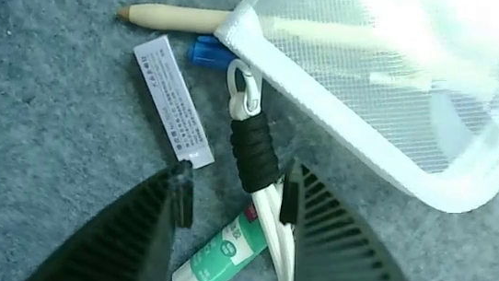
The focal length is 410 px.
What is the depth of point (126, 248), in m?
0.090
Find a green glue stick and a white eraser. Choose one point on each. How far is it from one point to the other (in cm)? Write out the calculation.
Green glue stick: at (220, 255), depth ≈ 19.1 cm
White eraser: at (175, 103), depth ≈ 17.9 cm
Gap in the image plane ≈ 7.3 cm
Depth gap = 19.1 - 17.9 = 1.2 cm
Straight-line distance = sqrt(gap in the image plane^2 + depth gap^2) = sqrt(7.3^2 + 1.2^2) = 7.4 cm
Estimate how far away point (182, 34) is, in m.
0.188
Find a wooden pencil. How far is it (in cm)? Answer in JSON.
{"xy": [179, 16], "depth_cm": 17.9}
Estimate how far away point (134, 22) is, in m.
0.180
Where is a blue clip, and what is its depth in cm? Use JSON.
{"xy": [209, 52], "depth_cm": 18.1}
